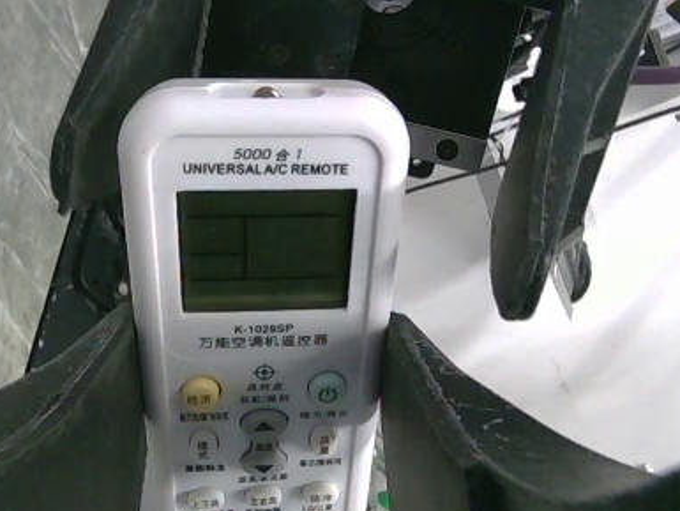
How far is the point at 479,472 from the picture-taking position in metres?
0.069

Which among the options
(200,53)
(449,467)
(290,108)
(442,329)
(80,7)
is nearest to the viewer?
(449,467)

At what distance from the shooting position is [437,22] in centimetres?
18.5

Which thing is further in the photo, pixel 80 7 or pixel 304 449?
pixel 80 7

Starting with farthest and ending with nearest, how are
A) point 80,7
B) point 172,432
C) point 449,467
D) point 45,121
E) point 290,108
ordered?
point 80,7 → point 45,121 → point 172,432 → point 290,108 → point 449,467

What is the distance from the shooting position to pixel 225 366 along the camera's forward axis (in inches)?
5.23

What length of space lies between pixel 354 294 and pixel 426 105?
82 mm

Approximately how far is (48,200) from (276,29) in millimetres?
365

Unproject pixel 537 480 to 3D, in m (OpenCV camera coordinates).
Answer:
(0.019, 0.021, 0.067)

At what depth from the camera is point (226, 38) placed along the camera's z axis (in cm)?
18.1

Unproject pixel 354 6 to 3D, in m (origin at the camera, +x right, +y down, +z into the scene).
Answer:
(0.003, -0.063, 0.175)

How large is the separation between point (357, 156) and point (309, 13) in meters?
0.078

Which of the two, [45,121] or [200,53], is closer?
[200,53]

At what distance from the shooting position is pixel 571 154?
0.123 m

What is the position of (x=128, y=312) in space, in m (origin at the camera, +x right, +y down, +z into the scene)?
(-0.041, 0.011, 0.131)

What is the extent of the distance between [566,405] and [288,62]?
130.0cm

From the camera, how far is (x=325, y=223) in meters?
0.121

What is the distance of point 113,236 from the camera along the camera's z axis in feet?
1.738

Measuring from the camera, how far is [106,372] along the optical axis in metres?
0.104

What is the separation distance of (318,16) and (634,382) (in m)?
1.296

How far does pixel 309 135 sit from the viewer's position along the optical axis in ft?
0.368

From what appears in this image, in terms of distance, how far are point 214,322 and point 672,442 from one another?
5.015 feet

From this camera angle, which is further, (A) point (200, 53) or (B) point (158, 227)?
(A) point (200, 53)
